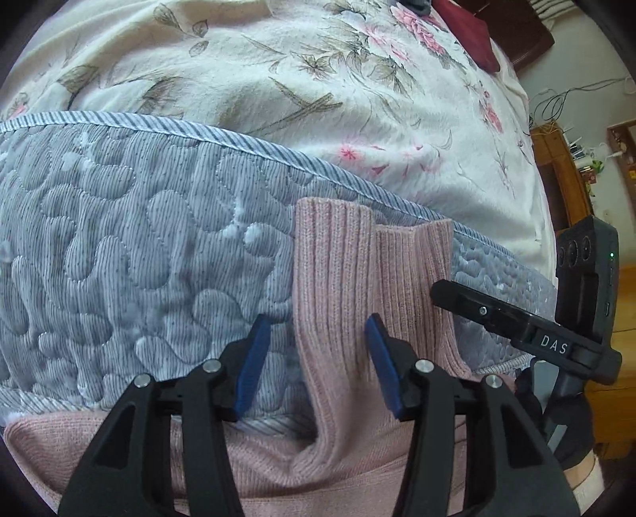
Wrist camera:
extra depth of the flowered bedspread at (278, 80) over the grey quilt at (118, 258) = 0.04 m
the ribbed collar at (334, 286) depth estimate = 0.12 m
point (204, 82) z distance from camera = 0.09 m
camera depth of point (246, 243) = 0.11 m
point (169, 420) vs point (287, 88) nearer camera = point (169, 420)
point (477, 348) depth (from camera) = 0.21 m
